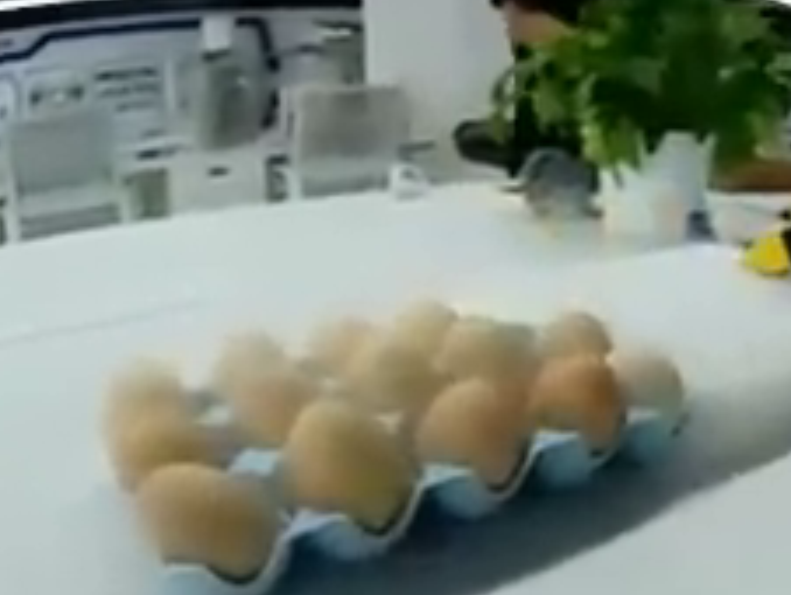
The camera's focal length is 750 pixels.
The brown egg at x=477, y=425 is fixed in place; which horizontal direction should the plant at x=670, y=57 be shifted to reach it?
a) right
b) left
=> b) left
On screen, must the plant at x=670, y=57 move down or up to reach the egg tray at x=561, y=460?
a) up
b) down
=> b) down
Depth from the camera, the plant at x=670, y=57 as reference: is the brown egg at x=477, y=425 farther or closer?
a) farther
b) closer
=> b) closer
I'm curious, is the brown egg at x=477, y=425 wider than 2.2 inches?
a) No
b) Yes
=> a) No
To sit in the horizontal centre of the image, should the egg tray at x=561, y=460 move right or left?
a) left
b) right
=> a) left
To get to the plant at x=670, y=57, does the brown egg at x=477, y=425 need to travel up or down in the frame?
a) down
b) up
=> b) up
